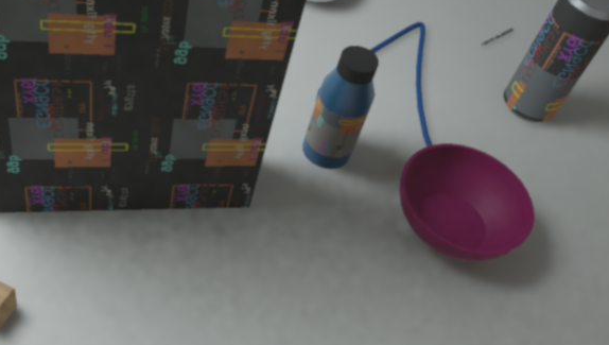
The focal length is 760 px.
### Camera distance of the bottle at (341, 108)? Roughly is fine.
approx. 59 cm

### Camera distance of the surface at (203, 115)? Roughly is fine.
approx. 50 cm

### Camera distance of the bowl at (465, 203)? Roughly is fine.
approx. 65 cm

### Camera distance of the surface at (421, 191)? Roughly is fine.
approx. 64 cm

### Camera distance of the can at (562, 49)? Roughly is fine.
approx. 67 cm

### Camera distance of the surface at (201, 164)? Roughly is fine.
approx. 54 cm

